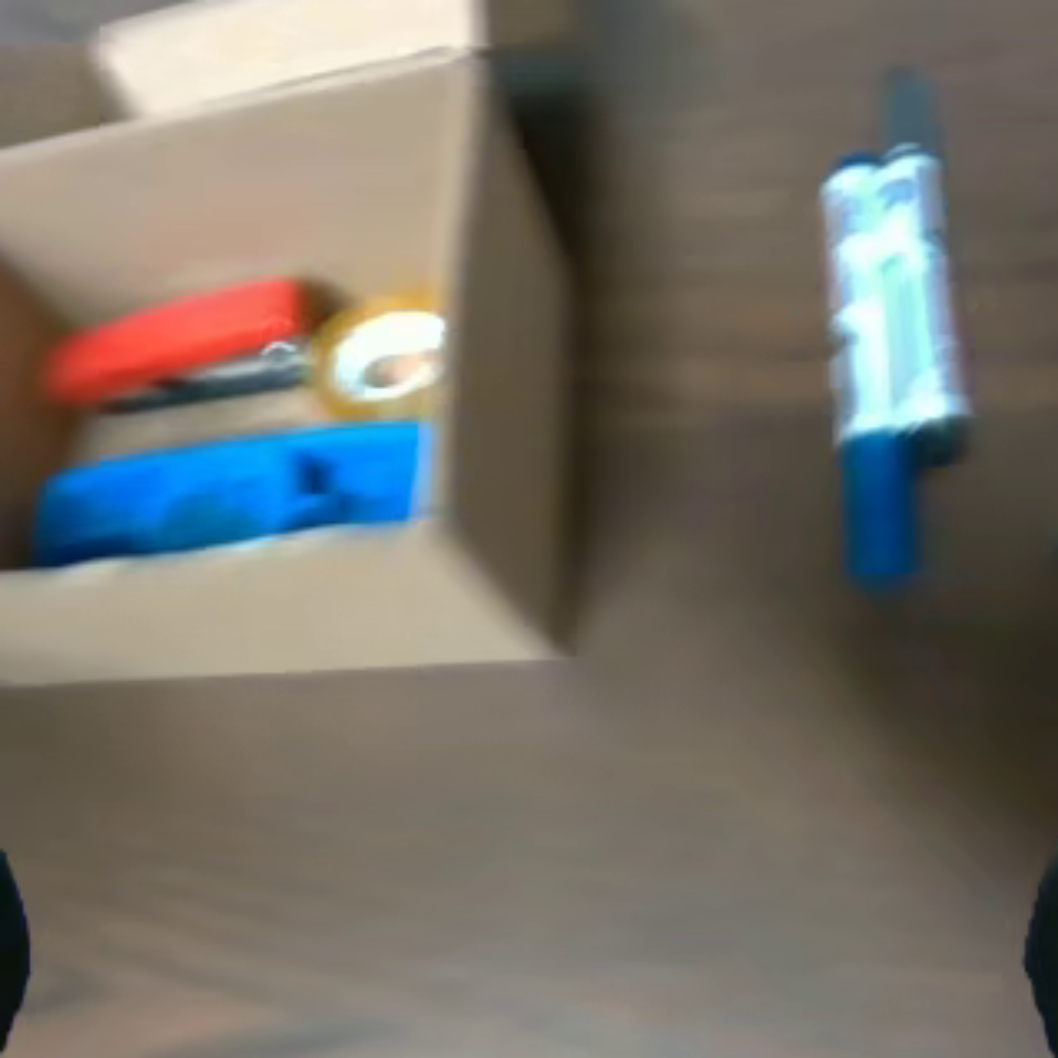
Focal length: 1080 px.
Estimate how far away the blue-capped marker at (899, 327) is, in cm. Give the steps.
True size: about 3.2 cm
Endpoints: (834, 331), (953, 324)
Size in pixels = sqrt((953 - 834)^2 + (331 - 324)^2) = 119 px
Depth = focal length * true size / size in pixels = 1080 * 3.2 / 119 = 29.0 cm
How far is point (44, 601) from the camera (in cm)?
26.6
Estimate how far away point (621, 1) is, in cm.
40.7
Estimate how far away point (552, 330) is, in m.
0.330
